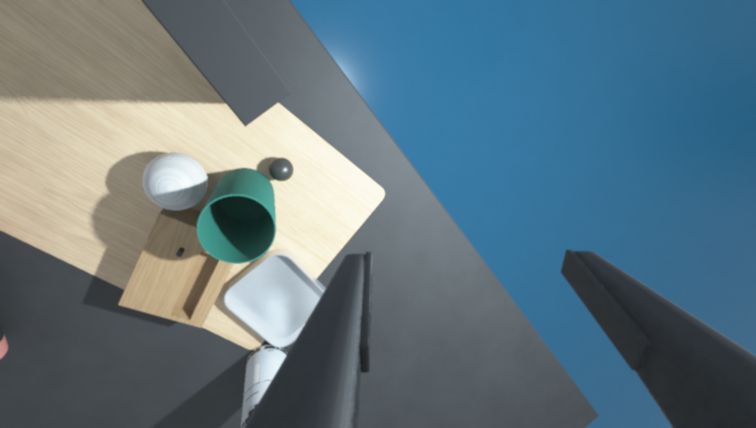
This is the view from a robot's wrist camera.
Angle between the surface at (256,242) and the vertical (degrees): 0
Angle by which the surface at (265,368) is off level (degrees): 90
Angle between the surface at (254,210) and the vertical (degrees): 90
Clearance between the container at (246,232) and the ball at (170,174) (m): 0.007
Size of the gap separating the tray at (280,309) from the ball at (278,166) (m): 0.086
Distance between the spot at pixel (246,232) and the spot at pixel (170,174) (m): 0.091
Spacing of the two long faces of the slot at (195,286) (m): 0.020
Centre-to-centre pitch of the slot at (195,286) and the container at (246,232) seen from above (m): 0.100
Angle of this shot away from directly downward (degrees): 24
